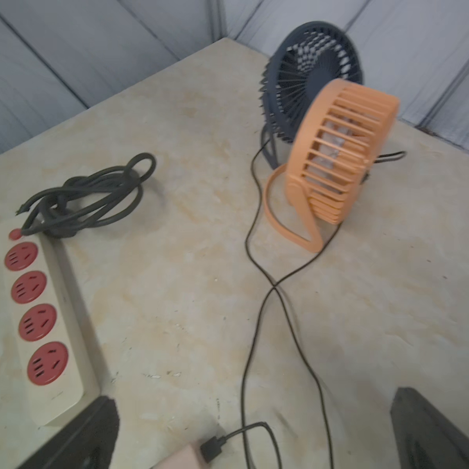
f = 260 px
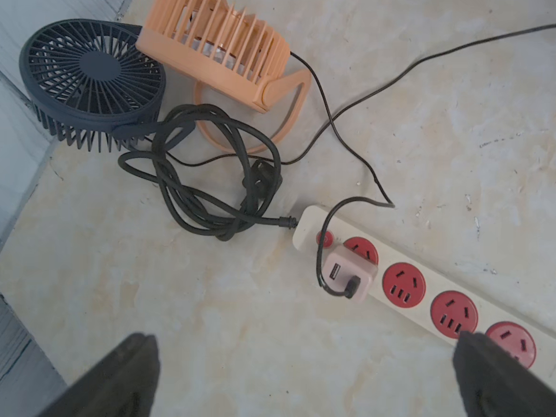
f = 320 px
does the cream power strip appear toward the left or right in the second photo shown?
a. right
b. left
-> a.
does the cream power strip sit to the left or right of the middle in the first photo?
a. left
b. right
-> a.
